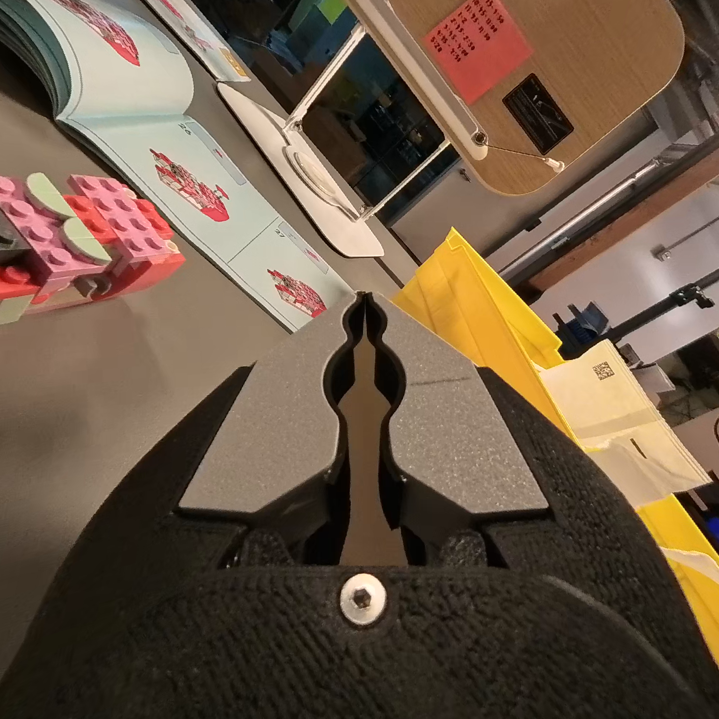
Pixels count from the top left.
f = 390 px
[INFO] measured distance the yellow bin @ 480,317 to point 201,360: 7 inches
[INFO] real distance the open instruction booklet @ 119,81 to the grey table @ 53,392: 7 inches
[INFO] the open instruction booklet @ 119,81 camera depth: 8 inches
[INFO] the yellow bin @ 480,317 observed depth: 10 inches
[INFO] est. distance the paper bag @ 615,407 to point 668,467: 2 inches
[INFO] the grey table @ 53,392 range from camera: 5 inches
[INFO] the paper bag @ 615,407 camera distance: 11 inches
